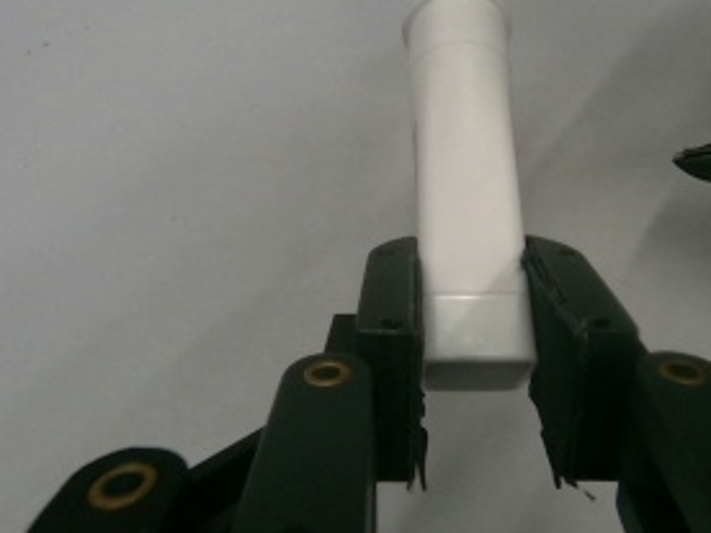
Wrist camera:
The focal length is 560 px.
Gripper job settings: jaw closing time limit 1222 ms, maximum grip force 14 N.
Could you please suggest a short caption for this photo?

Gripper holding a white tube

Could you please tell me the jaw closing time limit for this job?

1222 ms

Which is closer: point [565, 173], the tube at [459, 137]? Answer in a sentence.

Measured from the camera, the closer of point [565, 173] and the tube at [459, 137] is the tube at [459, 137].

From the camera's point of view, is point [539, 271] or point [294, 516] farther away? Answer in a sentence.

Ranking point [294, 516] and point [539, 271] by depth, the farther comes out as point [539, 271].

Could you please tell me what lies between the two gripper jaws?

A white, tube-like object is between the two dark jaws.

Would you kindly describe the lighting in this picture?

The lighting is dim and soft, with faint shadows across the pale surface.

